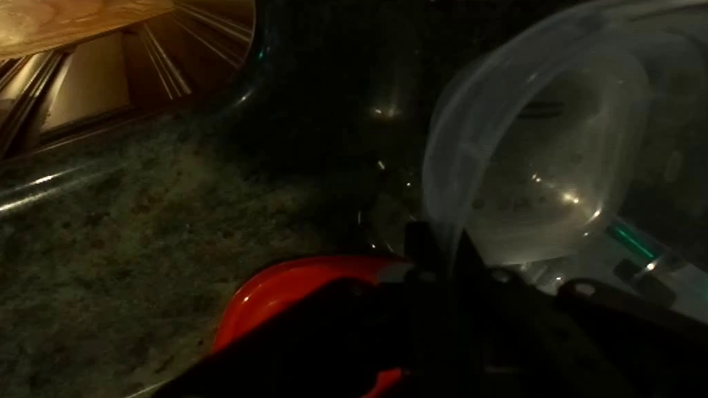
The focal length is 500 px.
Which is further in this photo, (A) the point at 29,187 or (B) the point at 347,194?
(B) the point at 347,194

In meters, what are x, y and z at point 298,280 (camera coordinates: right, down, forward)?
(-0.036, 0.052, 0.321)

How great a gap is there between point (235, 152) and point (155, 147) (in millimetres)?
42

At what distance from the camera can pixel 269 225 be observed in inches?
12.16

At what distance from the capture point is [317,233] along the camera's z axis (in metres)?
0.326

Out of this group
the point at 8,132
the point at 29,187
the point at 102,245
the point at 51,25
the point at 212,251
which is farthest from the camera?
the point at 51,25

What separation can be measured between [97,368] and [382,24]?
0.263 meters

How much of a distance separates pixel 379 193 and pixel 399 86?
0.230 ft

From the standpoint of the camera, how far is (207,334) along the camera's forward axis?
320 mm

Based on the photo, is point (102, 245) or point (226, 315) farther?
point (226, 315)

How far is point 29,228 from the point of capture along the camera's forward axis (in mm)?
250

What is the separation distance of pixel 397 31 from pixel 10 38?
103.5cm

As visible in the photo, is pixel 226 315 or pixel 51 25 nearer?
pixel 226 315

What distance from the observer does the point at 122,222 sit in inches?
10.59

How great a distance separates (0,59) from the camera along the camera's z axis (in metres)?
1.009

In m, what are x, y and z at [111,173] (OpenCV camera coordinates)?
(-0.126, -0.013, 0.258)

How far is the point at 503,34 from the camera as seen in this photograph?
32.3 cm

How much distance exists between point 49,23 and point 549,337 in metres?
1.200

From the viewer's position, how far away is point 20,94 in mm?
581

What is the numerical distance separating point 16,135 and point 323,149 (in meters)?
0.296

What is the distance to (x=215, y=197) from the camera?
28.7 centimetres

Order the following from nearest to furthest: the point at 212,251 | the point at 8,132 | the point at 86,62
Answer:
the point at 212,251 → the point at 8,132 → the point at 86,62

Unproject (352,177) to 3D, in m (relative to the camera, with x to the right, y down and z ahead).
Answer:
(-0.001, -0.013, 0.320)
